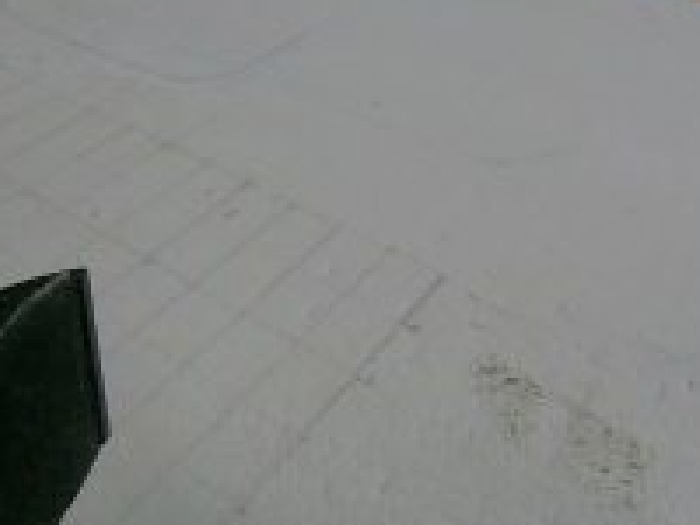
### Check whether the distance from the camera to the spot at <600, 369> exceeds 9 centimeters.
yes

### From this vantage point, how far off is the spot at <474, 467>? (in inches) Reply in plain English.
The depth of the spot at <474, 467> is 7.3 inches.

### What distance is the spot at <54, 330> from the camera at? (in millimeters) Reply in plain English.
Relative to the camera, the spot at <54, 330> sits at a depth of 81 millimeters.

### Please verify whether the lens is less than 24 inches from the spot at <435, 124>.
yes

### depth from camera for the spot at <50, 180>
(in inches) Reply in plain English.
From the lens, the spot at <50, 180> is about 10.4 inches away.

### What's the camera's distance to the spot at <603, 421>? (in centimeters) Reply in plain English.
The spot at <603, 421> is at a depth of 19.5 centimeters.

